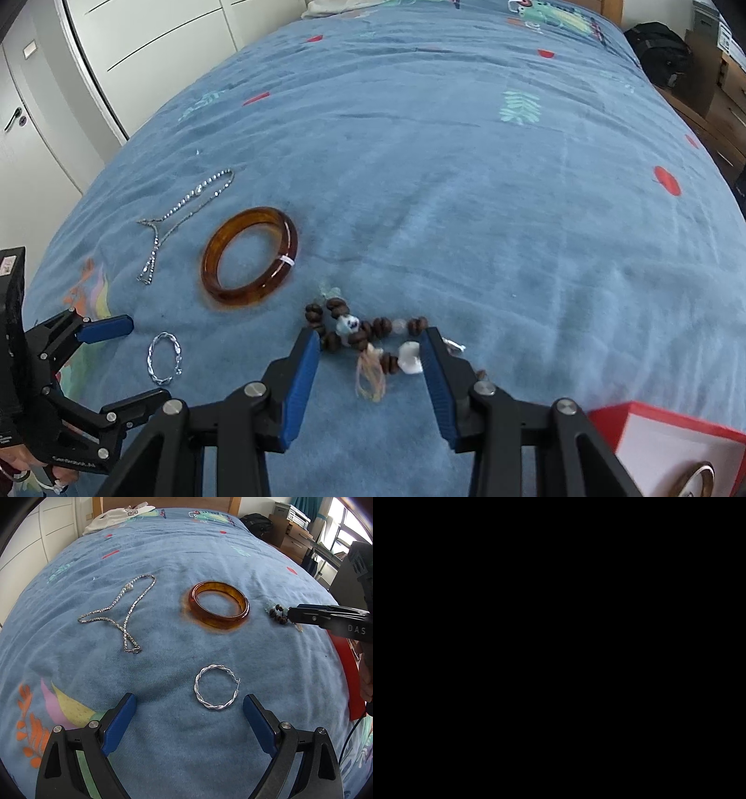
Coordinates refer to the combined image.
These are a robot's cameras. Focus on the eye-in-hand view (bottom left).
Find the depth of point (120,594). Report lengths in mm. About 155 mm.
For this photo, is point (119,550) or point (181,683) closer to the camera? Point (181,683).
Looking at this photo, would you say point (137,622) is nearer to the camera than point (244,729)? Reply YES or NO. NO.
